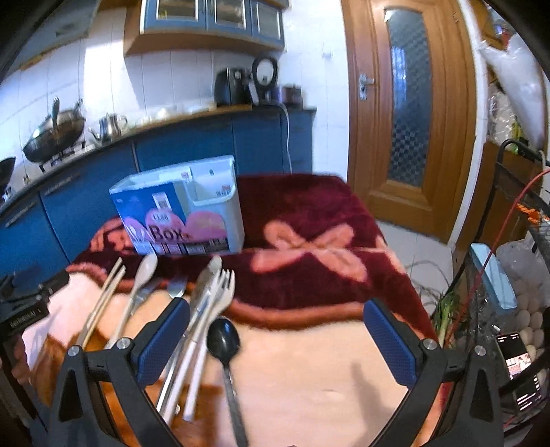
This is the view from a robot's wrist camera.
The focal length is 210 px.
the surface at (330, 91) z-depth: 117.0 centimetres
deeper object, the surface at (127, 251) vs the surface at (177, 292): the surface at (127, 251)
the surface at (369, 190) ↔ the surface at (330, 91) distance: 76.4 centimetres
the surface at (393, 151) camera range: 113.6 centimetres
